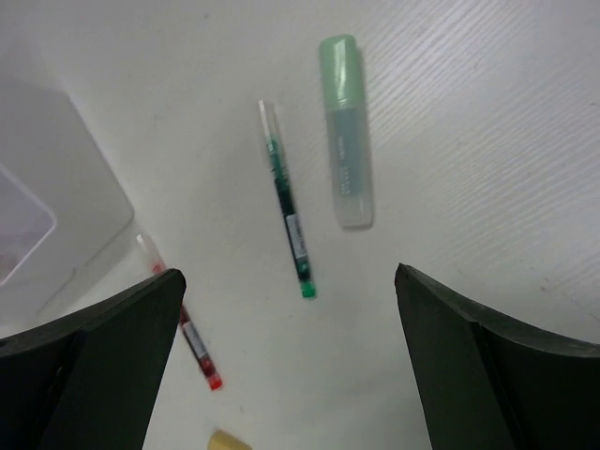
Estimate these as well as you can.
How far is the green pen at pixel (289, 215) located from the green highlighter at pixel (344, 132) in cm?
7
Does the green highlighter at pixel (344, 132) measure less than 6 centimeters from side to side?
Yes.
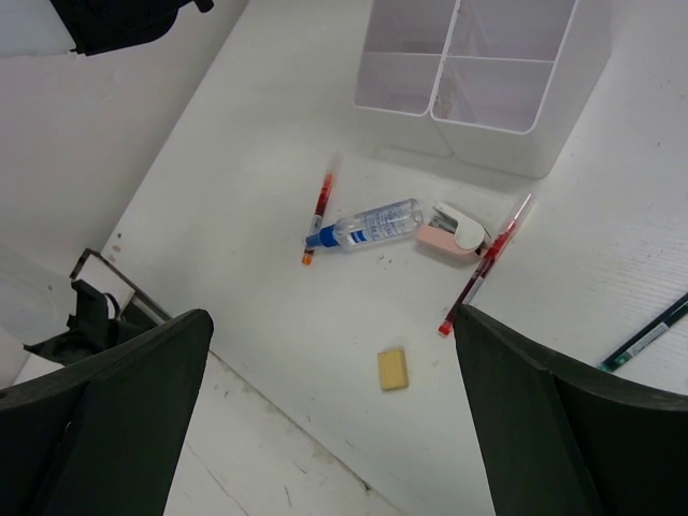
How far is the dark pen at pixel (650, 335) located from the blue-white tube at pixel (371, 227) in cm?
24
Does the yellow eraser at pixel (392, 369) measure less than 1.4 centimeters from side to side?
No.
